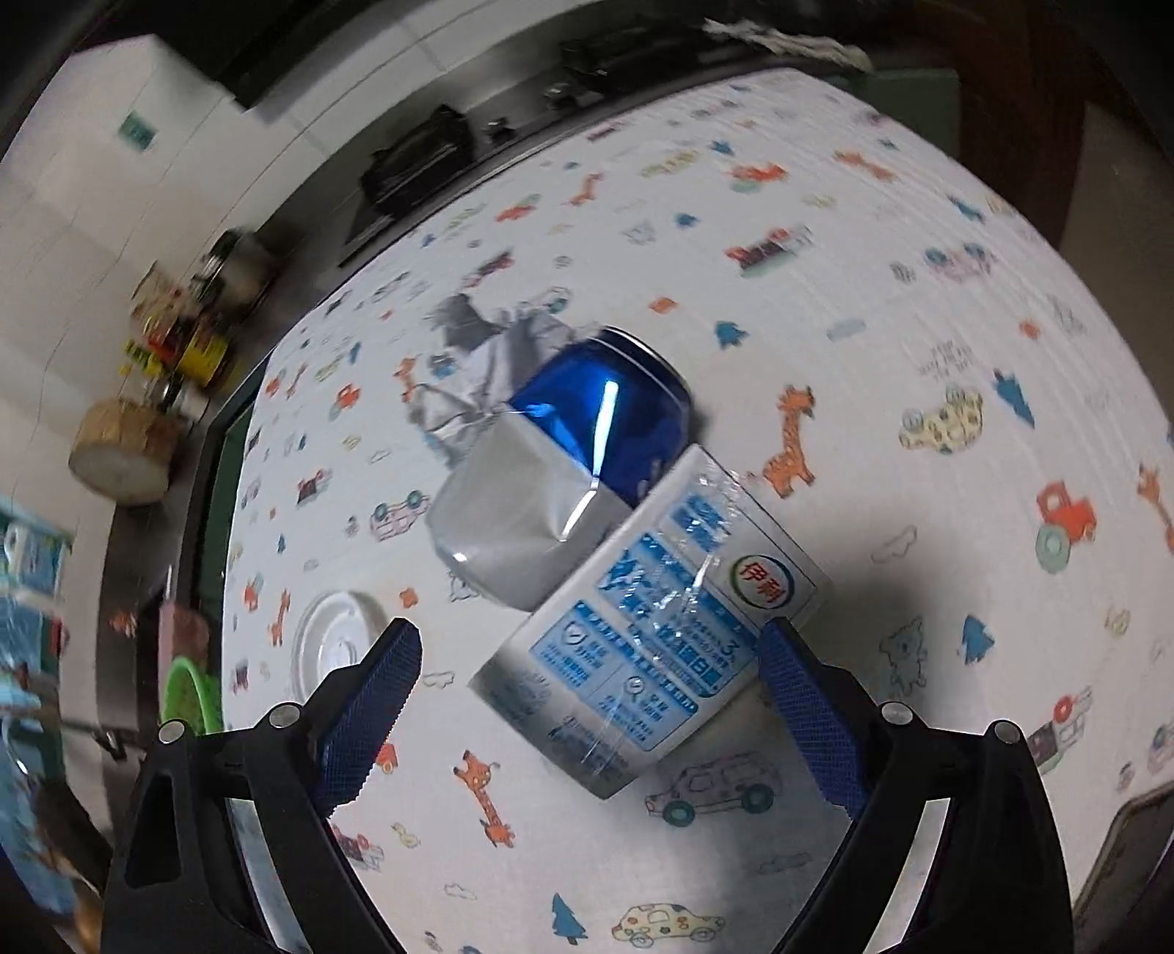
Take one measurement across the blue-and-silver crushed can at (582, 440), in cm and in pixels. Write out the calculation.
Actual size ≈ 11.0 cm
Edge pixels: (466, 582), (655, 353)
Apparent size = √((655 - 466)² + (582 - 353)²) = 297 px
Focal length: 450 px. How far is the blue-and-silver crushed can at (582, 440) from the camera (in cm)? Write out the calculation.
Depth = focal length · actual size / apparent size = 450 · 11.0 / 297 = 16.7 cm
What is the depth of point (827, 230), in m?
0.205
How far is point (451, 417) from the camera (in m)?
0.187
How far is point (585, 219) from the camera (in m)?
0.298
